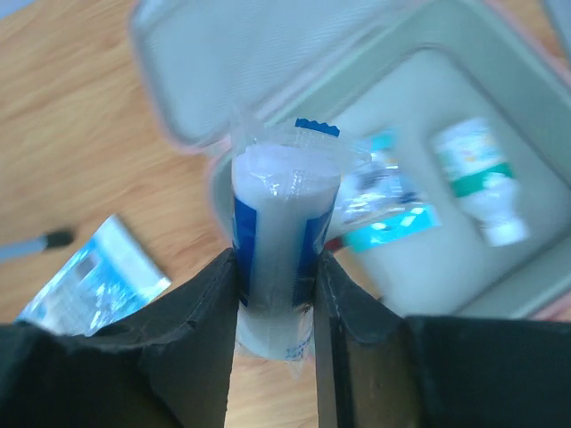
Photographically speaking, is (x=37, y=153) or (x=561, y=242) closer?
(x=561, y=242)

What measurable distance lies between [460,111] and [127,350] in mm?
352

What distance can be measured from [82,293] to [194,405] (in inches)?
14.11

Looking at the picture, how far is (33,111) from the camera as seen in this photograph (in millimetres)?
423

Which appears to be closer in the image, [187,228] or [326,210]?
[326,210]

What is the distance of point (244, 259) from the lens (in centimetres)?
12.5

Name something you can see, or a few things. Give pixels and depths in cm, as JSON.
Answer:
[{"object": "blue packet", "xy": [381, 209], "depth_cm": 33.0}, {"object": "green label", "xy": [479, 174], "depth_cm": 28.6}]

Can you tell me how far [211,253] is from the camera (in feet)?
1.23

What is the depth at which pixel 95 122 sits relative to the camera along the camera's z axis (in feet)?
1.34

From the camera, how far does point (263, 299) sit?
0.13 meters

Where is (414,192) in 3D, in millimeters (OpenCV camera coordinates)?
(110, -19, 325)

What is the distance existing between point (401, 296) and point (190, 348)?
0.29 metres

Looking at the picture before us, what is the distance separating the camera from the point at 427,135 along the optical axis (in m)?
0.34

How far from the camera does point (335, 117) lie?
35.3 centimetres

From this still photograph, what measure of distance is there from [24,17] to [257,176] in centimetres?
48.6

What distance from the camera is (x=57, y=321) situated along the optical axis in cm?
39.0

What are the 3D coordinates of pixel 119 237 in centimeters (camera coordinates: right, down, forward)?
(-16.6, 2.4, 38.4)

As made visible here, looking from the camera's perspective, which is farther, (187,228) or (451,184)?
(187,228)
